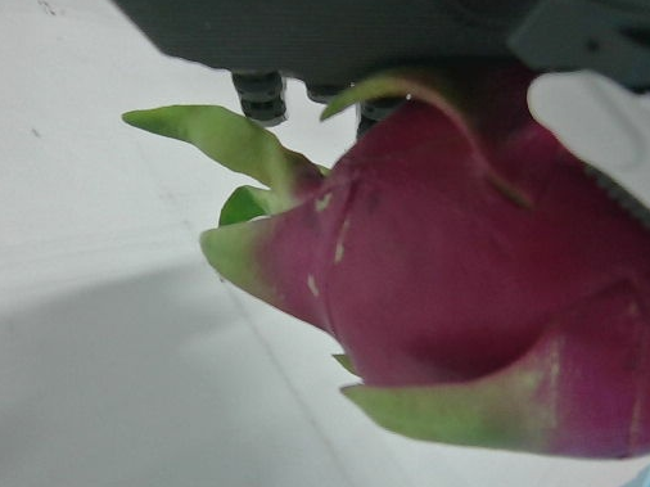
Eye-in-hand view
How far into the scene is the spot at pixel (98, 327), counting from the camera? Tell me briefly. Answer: About 0.324 m from the camera.
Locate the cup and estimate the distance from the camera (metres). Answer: I can't spot any cup.
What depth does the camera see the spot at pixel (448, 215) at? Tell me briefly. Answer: Somewhere near 0.116 m.
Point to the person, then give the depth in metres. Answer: I can't tell, because I don't see any person.
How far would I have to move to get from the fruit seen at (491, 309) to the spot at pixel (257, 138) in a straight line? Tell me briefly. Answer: My estimate is 0.111 m.
